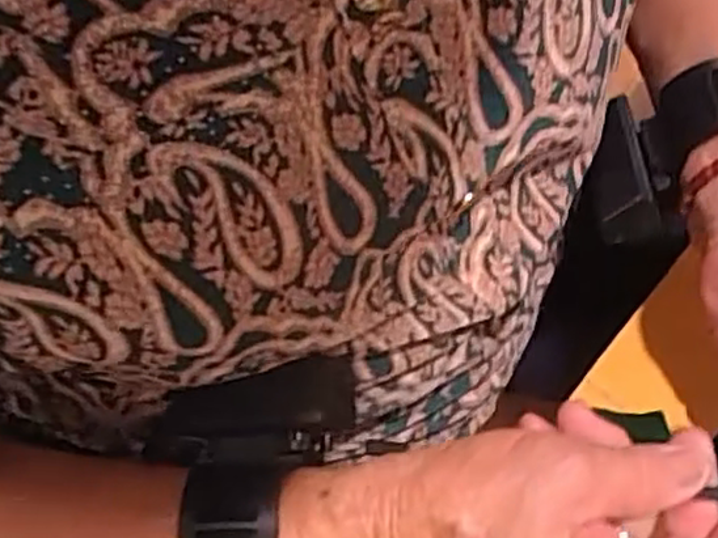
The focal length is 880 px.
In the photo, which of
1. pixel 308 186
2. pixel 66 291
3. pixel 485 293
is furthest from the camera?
pixel 485 293

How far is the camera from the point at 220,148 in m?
0.263

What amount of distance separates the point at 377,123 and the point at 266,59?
2.07 inches

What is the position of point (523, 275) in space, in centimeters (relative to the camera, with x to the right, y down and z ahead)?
(7.2, 0.3, 37.8)

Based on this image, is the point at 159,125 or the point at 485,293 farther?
the point at 485,293

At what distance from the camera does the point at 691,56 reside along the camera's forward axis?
38.1 cm

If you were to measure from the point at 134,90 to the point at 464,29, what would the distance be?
107 mm

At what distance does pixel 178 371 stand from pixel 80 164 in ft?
0.311

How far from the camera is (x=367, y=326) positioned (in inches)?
13.62

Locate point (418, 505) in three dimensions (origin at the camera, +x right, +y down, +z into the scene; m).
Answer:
(0.020, 0.079, 0.286)

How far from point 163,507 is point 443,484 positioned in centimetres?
10.0

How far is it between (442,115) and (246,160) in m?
0.073

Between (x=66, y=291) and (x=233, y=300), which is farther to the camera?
(x=233, y=300)

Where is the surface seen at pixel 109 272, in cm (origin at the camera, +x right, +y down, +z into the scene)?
(-7.1, 0.2, 26.5)

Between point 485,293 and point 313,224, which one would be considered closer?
point 313,224

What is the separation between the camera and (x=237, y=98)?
0.823 feet

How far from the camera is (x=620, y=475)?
0.285 meters

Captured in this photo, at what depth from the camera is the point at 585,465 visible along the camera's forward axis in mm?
280

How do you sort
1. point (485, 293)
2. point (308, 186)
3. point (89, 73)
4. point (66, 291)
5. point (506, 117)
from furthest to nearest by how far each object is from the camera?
point (485, 293) > point (506, 117) > point (308, 186) > point (66, 291) > point (89, 73)

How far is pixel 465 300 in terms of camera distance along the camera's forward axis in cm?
36.9

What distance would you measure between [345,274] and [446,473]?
7.9cm

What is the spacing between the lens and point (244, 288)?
30.0cm

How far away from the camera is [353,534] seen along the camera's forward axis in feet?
0.953
